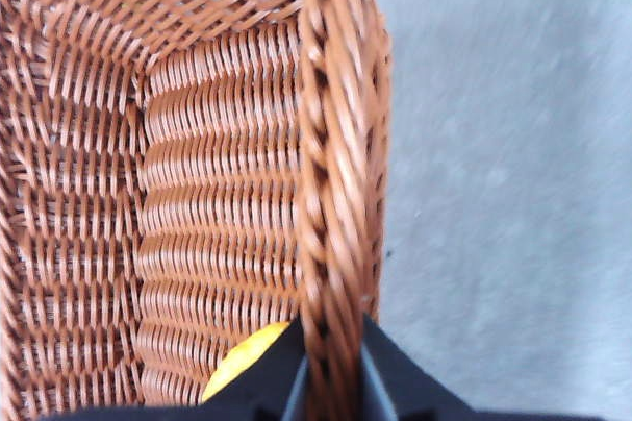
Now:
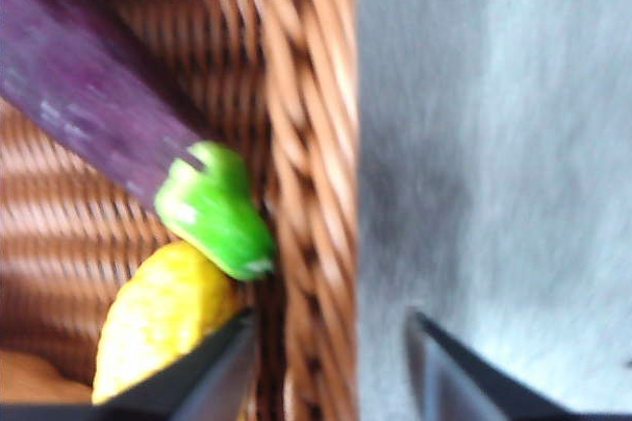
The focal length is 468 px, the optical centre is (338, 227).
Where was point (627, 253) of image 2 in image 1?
out of view
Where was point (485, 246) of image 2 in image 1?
out of view
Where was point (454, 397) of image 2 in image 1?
on the gripper
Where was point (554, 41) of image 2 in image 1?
out of view
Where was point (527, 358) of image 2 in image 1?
out of view
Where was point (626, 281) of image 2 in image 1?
out of view
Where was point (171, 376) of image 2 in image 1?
on the gripper
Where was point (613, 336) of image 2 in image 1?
out of view
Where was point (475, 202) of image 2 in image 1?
out of view
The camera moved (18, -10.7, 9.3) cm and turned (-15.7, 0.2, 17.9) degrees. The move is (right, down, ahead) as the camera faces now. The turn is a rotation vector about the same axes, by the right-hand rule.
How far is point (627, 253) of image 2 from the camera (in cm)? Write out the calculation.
Same point in image 1: out of view, so can't triangulate
Depth by eye ≈ 12.9 cm
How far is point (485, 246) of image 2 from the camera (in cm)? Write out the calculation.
Same point in image 1: out of view, so can't triangulate
Depth by eye ≈ 14.0 cm
